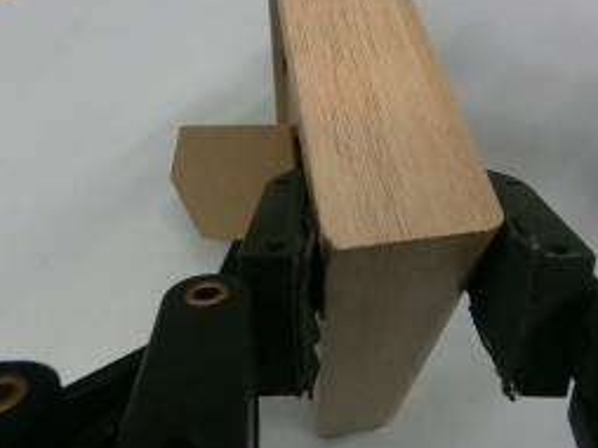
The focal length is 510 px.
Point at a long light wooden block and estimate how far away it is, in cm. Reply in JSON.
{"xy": [403, 199], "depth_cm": 6.7}
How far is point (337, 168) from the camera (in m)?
0.069
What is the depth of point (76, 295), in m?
0.201
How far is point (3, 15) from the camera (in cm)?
31.3
